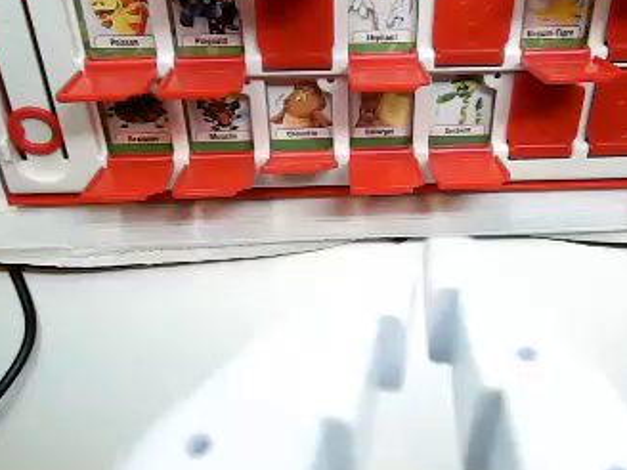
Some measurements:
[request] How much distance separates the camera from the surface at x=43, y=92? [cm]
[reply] 25.1cm from the camera.
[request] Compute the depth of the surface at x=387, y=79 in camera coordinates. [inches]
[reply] 8.7in.
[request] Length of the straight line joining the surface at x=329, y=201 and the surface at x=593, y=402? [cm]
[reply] Close to 21.4cm.
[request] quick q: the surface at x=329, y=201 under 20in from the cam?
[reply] yes
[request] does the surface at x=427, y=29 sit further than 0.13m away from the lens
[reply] yes
